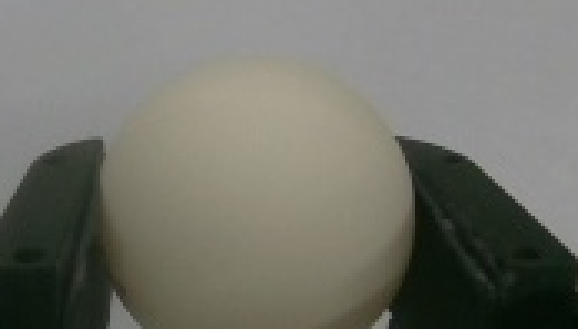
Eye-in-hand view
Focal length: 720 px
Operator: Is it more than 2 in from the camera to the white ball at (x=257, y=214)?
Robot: yep
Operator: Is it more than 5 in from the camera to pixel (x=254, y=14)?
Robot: yep
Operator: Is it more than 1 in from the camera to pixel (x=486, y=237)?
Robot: yep
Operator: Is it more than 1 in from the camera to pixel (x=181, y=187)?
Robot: yep
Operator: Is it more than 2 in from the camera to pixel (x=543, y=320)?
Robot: yep
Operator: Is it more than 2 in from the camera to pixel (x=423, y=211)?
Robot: yep
